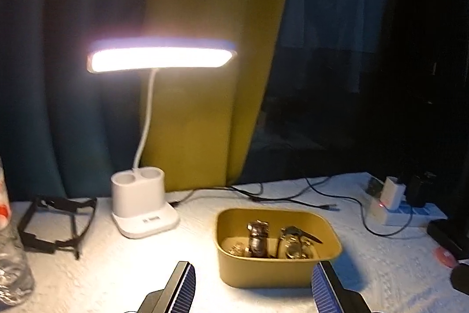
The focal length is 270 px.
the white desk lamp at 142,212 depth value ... 417 mm
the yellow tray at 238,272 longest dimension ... 174 mm
